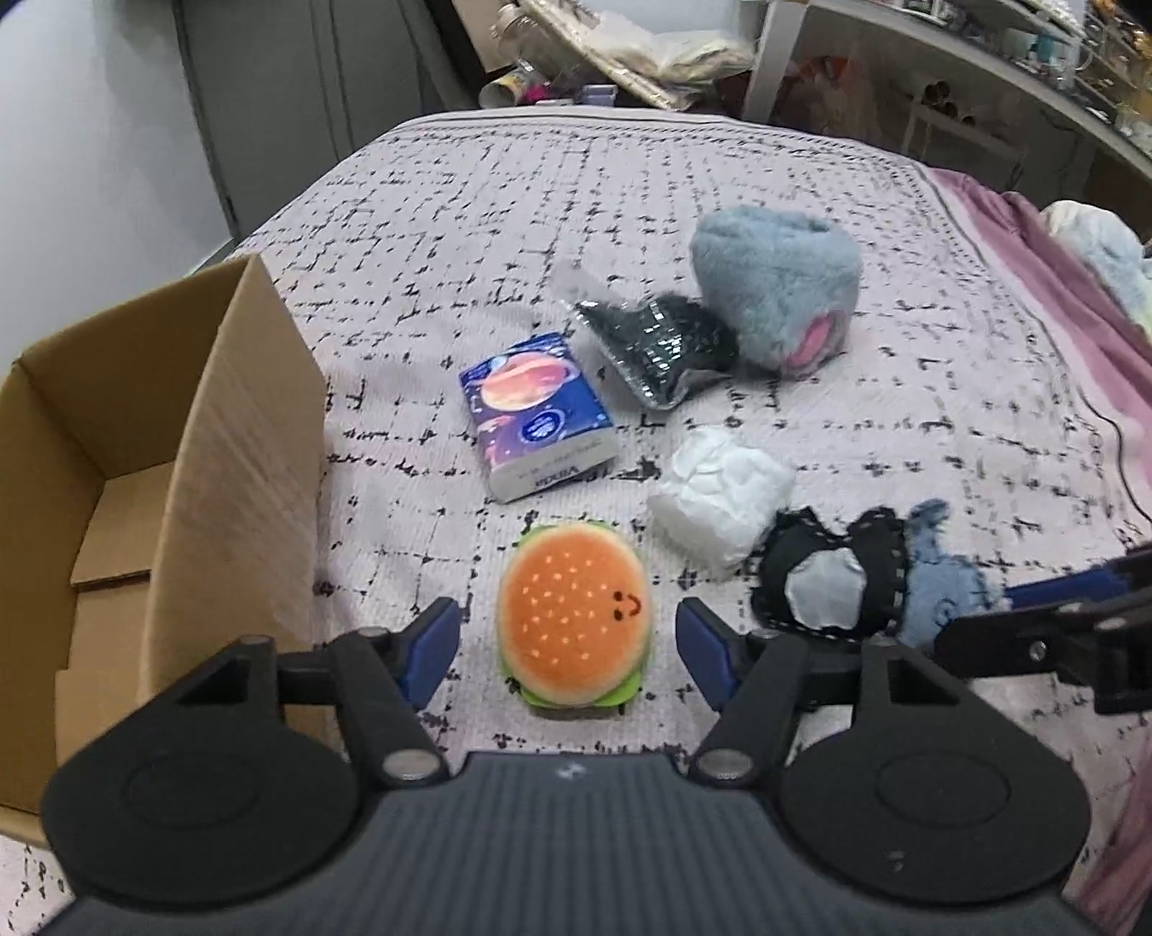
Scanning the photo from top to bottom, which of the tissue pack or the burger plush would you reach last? the burger plush
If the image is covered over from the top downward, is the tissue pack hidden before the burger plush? yes
